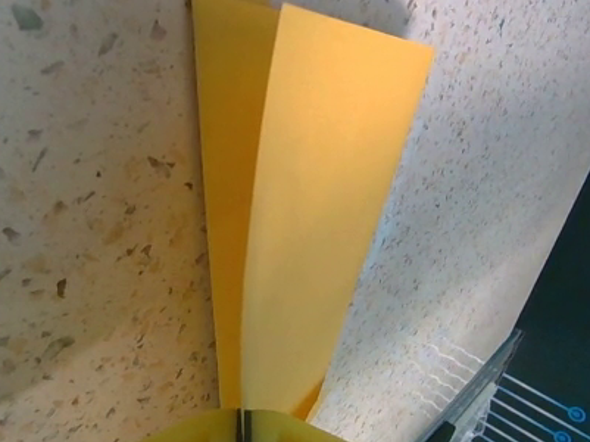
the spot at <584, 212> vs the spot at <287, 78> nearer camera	the spot at <287, 78>
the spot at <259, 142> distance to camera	0.11 metres
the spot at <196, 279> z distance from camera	0.12 metres
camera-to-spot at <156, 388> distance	0.12 metres
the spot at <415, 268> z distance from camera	0.24 metres
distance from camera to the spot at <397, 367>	0.30 metres
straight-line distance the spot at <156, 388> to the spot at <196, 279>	0.03 metres
